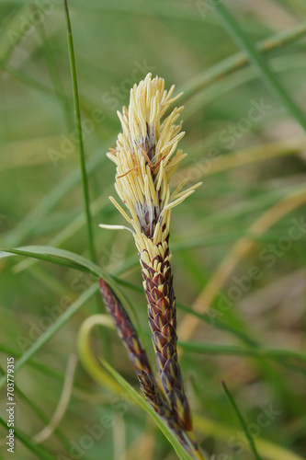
What's the depth to the male flower spike at x=153, y=217?
(A) 4 cm
(B) 8 cm
(C) 12 cm
(D) 6 cm
(B) 8 cm
In this photo, does the point at x=141, y=235 lie less than 20 cm from the point the shot was taken from?
(A) Yes
(B) No
(A) Yes
How far into the scene is the point at x=108, y=297, counting from the camera?
(A) 9 cm
(B) 14 cm
(A) 9 cm
Can you tell how far the point at x=141, y=143 is from the camera?
(A) 8 cm
(B) 3 cm
(C) 5 cm
(A) 8 cm
Estimate the camera's range to the point at x=118, y=311.
(A) 5 cm
(B) 9 cm
(B) 9 cm
